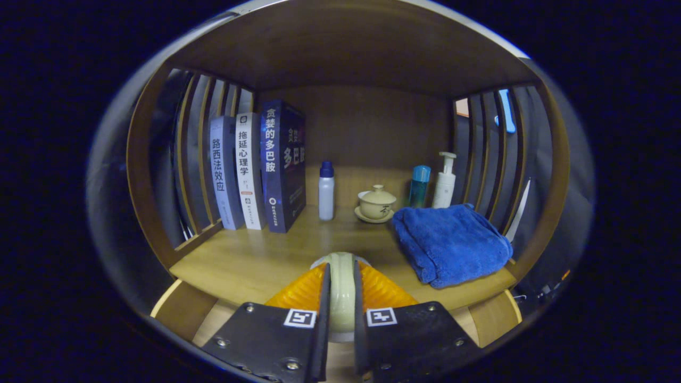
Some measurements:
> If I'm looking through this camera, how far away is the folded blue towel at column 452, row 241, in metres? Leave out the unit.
0.196
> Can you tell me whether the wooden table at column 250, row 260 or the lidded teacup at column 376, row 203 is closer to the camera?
wooden table
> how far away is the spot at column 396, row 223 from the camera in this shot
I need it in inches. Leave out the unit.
11.6
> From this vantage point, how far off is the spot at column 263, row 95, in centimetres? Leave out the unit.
36.1
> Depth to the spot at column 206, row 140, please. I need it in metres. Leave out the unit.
0.222
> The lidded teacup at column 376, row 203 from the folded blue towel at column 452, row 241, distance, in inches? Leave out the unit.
6.8
